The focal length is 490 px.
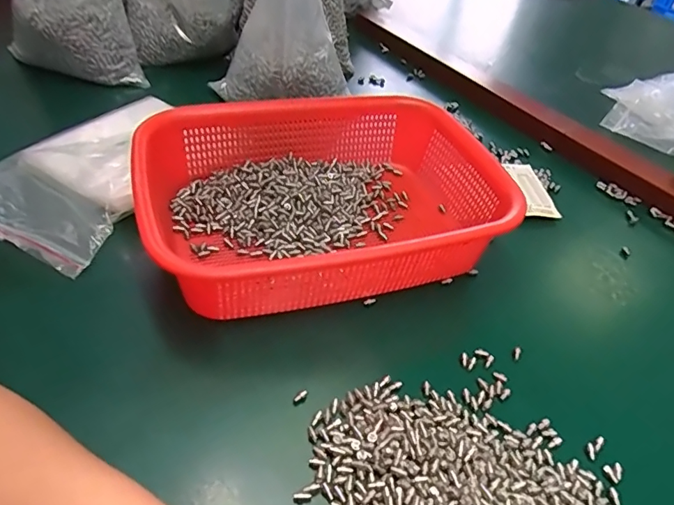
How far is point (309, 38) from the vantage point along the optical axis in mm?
513

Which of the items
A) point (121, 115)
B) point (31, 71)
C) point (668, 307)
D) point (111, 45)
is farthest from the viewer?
point (31, 71)

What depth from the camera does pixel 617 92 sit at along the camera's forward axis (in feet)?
2.305

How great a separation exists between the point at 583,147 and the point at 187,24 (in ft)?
1.595

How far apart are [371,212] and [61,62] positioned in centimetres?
44.0

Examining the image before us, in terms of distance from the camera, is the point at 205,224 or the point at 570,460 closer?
the point at 570,460

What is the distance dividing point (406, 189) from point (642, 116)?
390 millimetres

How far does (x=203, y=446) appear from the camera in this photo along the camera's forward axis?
42.3cm

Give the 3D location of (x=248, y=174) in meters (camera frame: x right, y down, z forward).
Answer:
(-0.083, -0.073, 0.461)

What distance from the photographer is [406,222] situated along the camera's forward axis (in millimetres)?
456

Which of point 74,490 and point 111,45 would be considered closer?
point 74,490

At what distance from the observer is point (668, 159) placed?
0.605m

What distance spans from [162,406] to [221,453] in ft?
0.223

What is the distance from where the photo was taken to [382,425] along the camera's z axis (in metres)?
0.306

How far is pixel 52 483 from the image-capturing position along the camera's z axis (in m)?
0.221

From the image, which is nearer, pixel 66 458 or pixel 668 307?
pixel 66 458

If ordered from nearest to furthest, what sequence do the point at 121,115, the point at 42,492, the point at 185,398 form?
the point at 42,492 < the point at 185,398 < the point at 121,115

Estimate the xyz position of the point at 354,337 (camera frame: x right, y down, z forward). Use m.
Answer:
(0.015, 0.074, 0.434)

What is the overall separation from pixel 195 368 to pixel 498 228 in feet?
0.875

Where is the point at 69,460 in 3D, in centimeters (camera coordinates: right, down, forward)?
(-12.6, 9.8, 23.4)

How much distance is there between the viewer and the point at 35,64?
2.066ft

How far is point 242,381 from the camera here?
42.8cm

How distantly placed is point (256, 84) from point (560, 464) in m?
0.447
